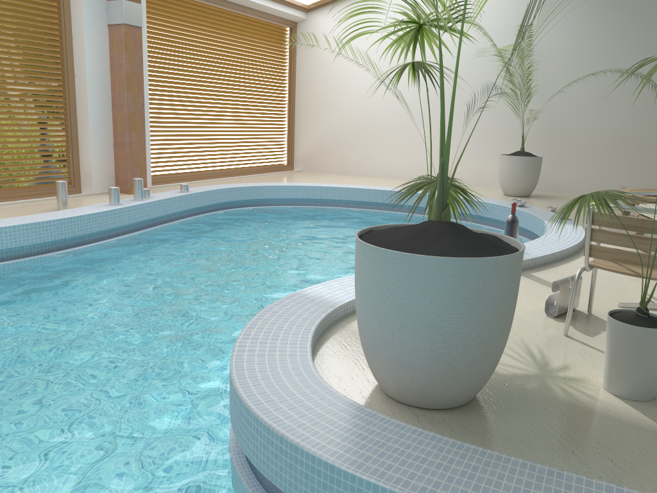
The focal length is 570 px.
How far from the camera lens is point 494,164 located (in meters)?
10.2

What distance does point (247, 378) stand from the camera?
2.25 meters

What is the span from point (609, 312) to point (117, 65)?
6.91m

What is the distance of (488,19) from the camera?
387 inches

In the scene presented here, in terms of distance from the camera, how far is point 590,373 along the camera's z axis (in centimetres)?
260

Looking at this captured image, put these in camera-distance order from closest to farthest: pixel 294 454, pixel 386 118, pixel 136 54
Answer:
1. pixel 294 454
2. pixel 136 54
3. pixel 386 118

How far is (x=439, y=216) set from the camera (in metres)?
2.24

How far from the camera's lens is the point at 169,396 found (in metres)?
2.79

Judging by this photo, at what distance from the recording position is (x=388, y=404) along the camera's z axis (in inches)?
88.9

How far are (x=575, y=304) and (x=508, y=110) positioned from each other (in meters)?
7.19

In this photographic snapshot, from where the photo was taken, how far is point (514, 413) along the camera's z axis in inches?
87.4

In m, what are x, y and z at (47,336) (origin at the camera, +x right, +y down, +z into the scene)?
(-1.71, 0.55, 3.46)

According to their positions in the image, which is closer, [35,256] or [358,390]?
[358,390]

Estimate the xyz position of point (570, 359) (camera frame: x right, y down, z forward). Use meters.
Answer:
(1.18, 0.55, 2.76)

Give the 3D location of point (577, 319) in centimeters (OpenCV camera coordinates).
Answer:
(146, 43, 334)

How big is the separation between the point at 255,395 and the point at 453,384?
0.74 metres

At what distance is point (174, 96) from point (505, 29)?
571cm

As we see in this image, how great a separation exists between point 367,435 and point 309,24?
10887mm

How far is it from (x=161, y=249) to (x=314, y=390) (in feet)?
13.2

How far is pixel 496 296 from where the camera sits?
2.03m

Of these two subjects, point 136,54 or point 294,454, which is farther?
point 136,54

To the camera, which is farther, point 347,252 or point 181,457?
point 347,252

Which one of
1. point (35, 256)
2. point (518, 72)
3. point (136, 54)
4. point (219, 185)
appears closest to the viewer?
point (35, 256)
